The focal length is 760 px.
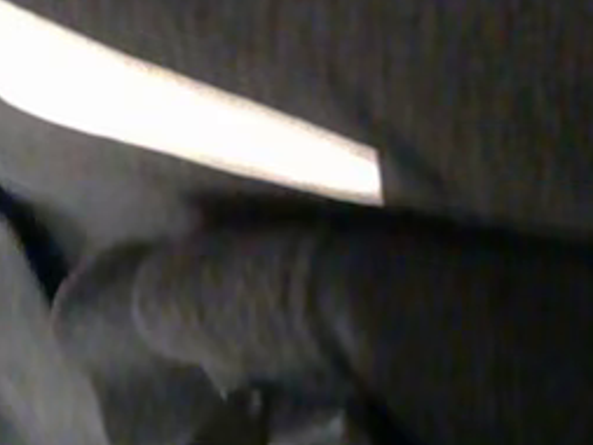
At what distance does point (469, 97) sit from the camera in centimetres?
8.2

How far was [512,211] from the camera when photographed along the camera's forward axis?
8.5 centimetres

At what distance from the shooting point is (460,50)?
8.1 cm

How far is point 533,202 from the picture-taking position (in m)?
0.083

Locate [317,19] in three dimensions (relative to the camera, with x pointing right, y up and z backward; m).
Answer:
(0.003, 0.024, -0.090)

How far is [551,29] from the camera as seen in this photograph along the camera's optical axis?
7.6 cm

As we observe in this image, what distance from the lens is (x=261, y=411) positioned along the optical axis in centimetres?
8.8

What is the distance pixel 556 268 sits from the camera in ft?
0.282

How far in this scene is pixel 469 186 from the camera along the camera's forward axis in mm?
86

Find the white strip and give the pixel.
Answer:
[80,62]
